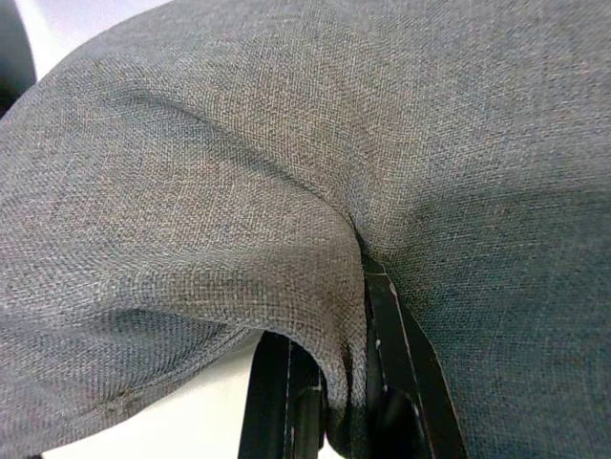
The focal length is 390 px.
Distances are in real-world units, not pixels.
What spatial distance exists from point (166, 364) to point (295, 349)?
0.114 feet

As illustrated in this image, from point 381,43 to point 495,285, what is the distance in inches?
2.55

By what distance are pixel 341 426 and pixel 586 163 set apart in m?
0.072

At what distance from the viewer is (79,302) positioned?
0.065 meters

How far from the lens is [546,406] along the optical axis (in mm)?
78

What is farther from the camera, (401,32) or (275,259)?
(401,32)

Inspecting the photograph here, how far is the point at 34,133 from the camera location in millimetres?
93

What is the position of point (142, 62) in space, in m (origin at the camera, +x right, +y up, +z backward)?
(-0.041, 0.041, -0.095)

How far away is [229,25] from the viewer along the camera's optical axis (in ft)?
0.333

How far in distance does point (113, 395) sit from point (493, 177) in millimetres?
98

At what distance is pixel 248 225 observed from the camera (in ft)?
0.257

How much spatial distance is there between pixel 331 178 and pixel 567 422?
7.0cm

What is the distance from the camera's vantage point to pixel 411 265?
0.300ft

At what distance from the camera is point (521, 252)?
0.084 metres

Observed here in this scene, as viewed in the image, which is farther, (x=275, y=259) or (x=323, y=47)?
(x=323, y=47)

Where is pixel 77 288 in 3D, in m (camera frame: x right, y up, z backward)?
(-0.040, -0.010, -0.067)

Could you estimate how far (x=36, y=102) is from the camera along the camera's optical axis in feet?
0.322

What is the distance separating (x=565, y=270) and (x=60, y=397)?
11.3 centimetres

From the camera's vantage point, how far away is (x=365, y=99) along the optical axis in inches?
3.78

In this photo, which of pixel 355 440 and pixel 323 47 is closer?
pixel 355 440

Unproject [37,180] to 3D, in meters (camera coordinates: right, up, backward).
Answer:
(-0.060, 0.011, -0.085)
